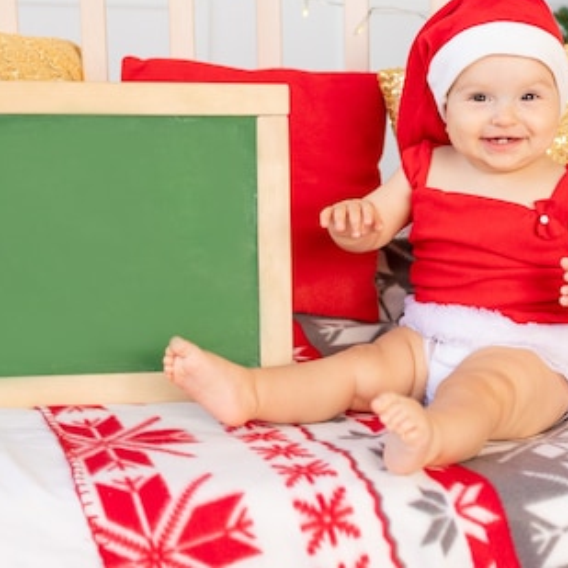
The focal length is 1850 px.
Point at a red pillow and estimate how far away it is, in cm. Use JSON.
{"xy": [317, 170], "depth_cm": 204.8}
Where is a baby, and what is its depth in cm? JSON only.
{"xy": [465, 249], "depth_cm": 186.5}
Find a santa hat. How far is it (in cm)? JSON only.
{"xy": [471, 43], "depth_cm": 184.0}
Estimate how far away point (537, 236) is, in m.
1.852
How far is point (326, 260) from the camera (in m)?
2.028
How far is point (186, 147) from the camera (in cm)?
180.5
